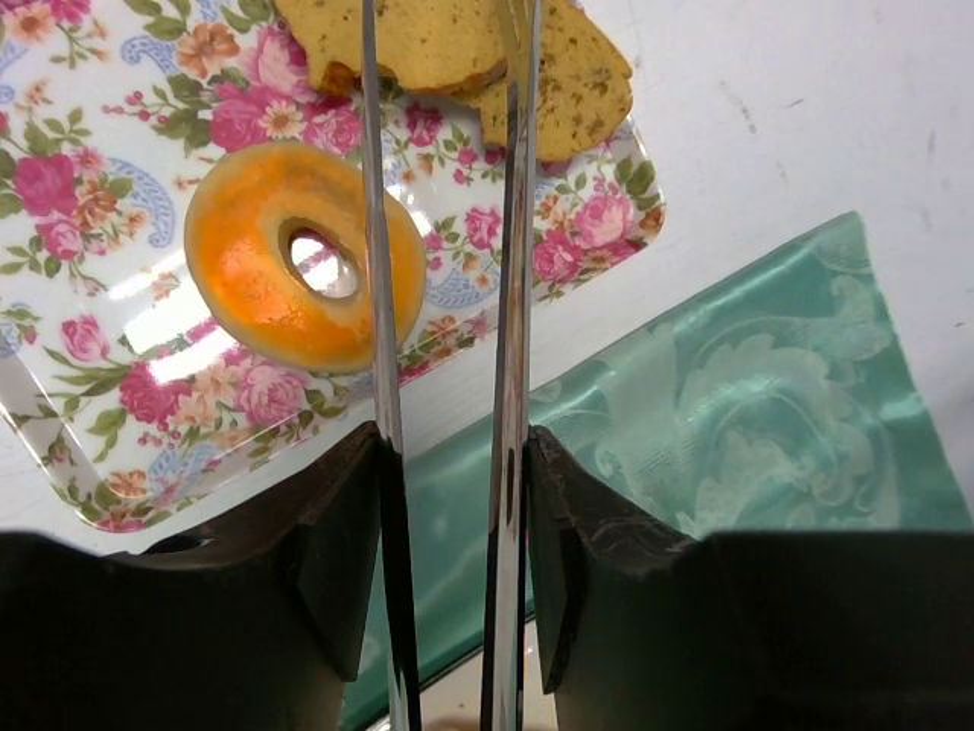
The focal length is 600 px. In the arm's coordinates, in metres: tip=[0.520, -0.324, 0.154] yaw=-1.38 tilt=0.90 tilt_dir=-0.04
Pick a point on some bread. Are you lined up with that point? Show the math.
Bread: at (442, 46)
Going straight down, the gripper lands at: (388, 404)
Gap right in the picture ~ 0.015 m
Gap up in the picture ~ 0.141 m
Picture right, in the arm's axes = (cos(yaw), sin(yaw)) = (cos(-1.38), sin(-1.38)) = (0.190, -0.982)
Picture up, in the arm's axes = (-sin(yaw), cos(yaw)) = (0.982, 0.190)
Move = gap right * picture right + gap up * picture up = 0.015 * (0.190, -0.982) + 0.141 * (0.982, 0.190) = (0.141, 0.012) m
New position = tip + move = (0.520, -0.324) + (0.141, 0.012) = (0.661, -0.312) m
Length of the move = sqrt(0.141**2 + 0.012**2) = 0.142 m
Lined up (within 0.02 m)? 0.142 >= 0.02, so no
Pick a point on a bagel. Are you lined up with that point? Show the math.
Bagel: at (268, 191)
Going straight down, the gripper lands at: (388, 404)
Gap right in the picture ~ -0.049 m
Gap up in the picture ~ 0.083 m
Picture right, in the arm's axes = (cos(yaw), sin(yaw)) = (cos(-1.38), sin(-1.38)) = (0.190, -0.982)
Picture up, in the arm's axes = (-sin(yaw), cos(yaw)) = (0.982, 0.190)
Move = gap right * picture right + gap up * picture up = -0.049 * (0.190, -0.982) + 0.083 * (0.982, 0.190) = (0.072, 0.064) m
New position = tip + move = (0.520, -0.324) + (0.072, 0.064) = (0.592, -0.260) m
Length of the move = sqrt(0.072**2 + 0.064**2) = 0.096 m
Lined up (within 0.02 m)? 0.096 >= 0.02, so no
